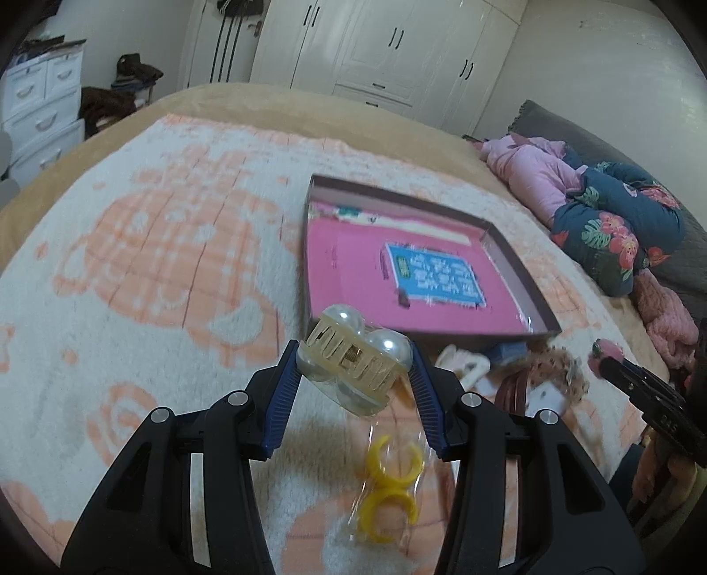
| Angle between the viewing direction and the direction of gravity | 47 deg |
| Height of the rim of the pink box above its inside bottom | 0.03 metres |
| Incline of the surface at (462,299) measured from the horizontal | 5 deg |
